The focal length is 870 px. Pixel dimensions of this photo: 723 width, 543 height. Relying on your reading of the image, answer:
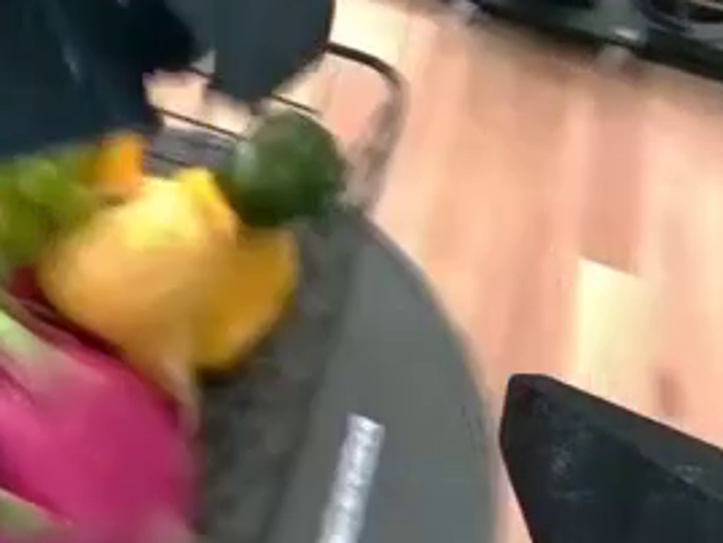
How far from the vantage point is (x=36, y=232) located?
1.008 feet

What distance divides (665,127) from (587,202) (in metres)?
0.10

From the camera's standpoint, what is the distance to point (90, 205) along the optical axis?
0.32 metres

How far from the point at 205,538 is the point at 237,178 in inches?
5.99

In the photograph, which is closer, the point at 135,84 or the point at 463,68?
the point at 135,84

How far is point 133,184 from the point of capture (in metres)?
0.34

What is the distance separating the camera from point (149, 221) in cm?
32.4

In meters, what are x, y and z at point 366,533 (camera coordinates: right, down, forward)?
(0.001, 0.113, 0.387)

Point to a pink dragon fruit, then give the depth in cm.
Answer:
(84, 455), 27.3 cm

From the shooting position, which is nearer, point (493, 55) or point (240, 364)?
point (240, 364)

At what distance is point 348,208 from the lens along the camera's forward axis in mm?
496

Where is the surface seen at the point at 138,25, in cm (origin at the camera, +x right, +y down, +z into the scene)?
(-4.3, -4.8, 16.3)

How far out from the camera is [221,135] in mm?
505

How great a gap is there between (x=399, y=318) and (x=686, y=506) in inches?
14.85

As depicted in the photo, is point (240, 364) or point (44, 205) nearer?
point (44, 205)

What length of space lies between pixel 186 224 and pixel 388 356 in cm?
15.1

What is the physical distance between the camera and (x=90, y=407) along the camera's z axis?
0.916 feet

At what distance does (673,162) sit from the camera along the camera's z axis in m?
0.59
